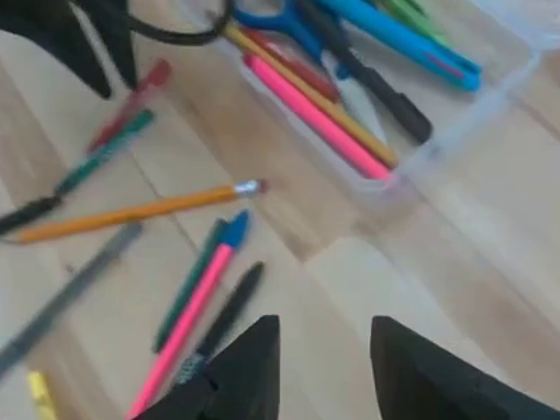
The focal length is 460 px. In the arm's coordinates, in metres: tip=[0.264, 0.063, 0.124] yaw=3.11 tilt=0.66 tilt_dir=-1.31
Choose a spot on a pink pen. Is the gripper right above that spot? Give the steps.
Pink pen: pixel (342, 142)
Spot straight below the gripper: (361, 359)
Error right in the picture ~ -0.005 m
Error up in the picture ~ 0.126 m
Picture right, in the arm's axes = (cos(yaw), sin(yaw)) = (cos(3.11), sin(3.11)) = (-1.000, 0.032)
Picture up, in the arm's axes = (-sin(yaw), cos(yaw)) = (-0.032, -1.000)
Move = error right * picture right + error up * picture up = -0.005 * (-1.000, 0.032) + 0.126 * (-0.032, -1.000) = (0.001, -0.126) m
New position = tip + move = (0.264, 0.063) + (0.001, -0.126) = (0.265, -0.063) m
Length of the move = sqrt(0.001**2 + (-0.126)**2) = 0.126 m
Lined up (within 0.02 m)? 0.126 >= 0.02, so no
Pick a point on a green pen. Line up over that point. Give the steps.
Green pen: pixel (95, 160)
Spot straight below the gripper: (361, 359)
Error right in the picture ~ -0.177 m
Error up in the picture ~ 0.136 m
Picture right, in the arm's axes = (cos(yaw), sin(yaw)) = (cos(3.11), sin(3.11)) = (-1.000, 0.032)
Picture up, in the arm's axes = (-sin(yaw), cos(yaw)) = (-0.032, -1.000)
Move = error right * picture right + error up * picture up = -0.177 * (-1.000, 0.032) + 0.136 * (-0.032, -1.000) = (0.173, -0.142) m
New position = tip + move = (0.264, 0.063) + (0.173, -0.142) = (0.437, -0.079) m
Length of the move = sqrt(0.173**2 + (-0.142)**2) = 0.224 m
Lined up already (within 0.02 m)? 0.224 >= 0.02, so no
